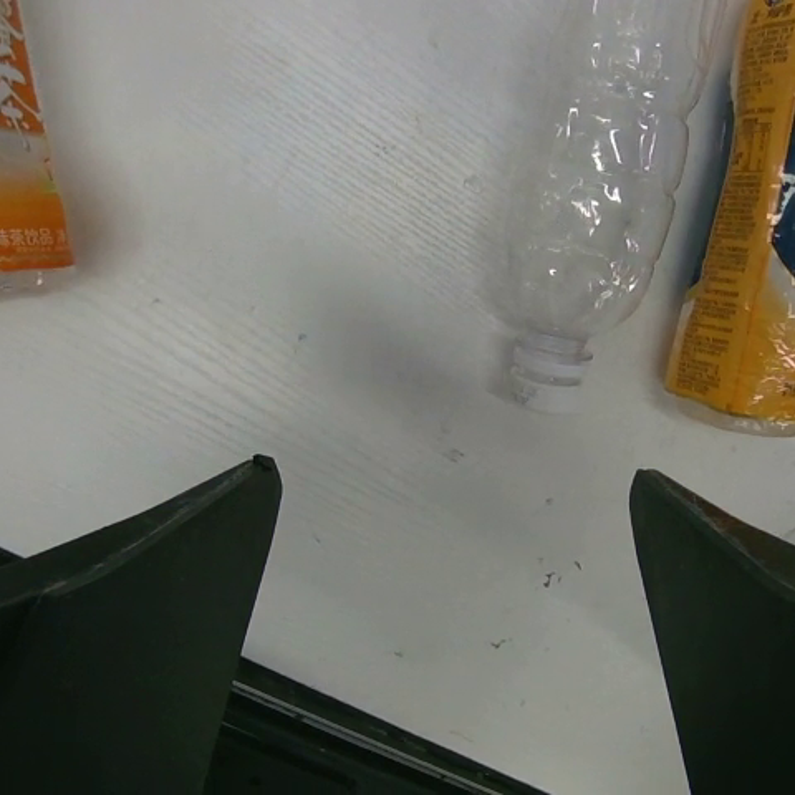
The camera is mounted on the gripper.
The blue-labelled bottle located at (784, 216), left of the hand or right of it? Tell me briefly.

Right, that's it.

Tell me whether the jaws would still fall short of the blue-labelled bottle located at (784, 216) once pushed 20 centimeters along their axis.

nope

Side offset from my fingertips to the orange-labelled bottle located at (4, 149), in cm? Reply in plain English.

Roughly 14.4 centimeters to the left for the orange-labelled bottle located at (4, 149).

How far should the end effector advance along its axis to be level with the orange-labelled bottle located at (4, 149), in cm? Tell me briefly.

Something like 10.6 centimeters.

